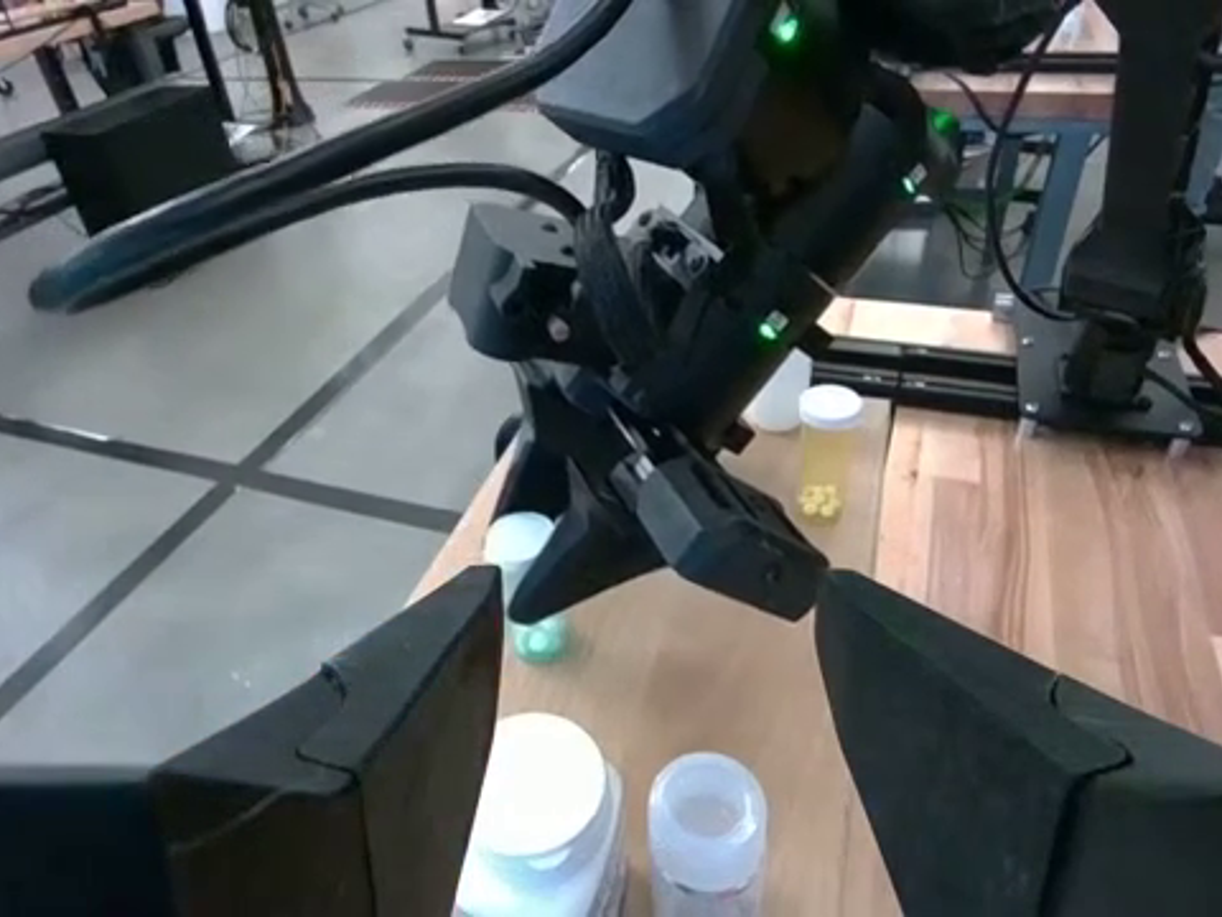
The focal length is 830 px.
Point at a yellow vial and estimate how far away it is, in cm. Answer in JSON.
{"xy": [831, 406], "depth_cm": 36.6}
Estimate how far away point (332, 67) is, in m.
5.072
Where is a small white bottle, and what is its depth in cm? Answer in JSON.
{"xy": [706, 803], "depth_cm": 22.6}
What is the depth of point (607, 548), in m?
0.297
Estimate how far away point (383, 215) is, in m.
3.386
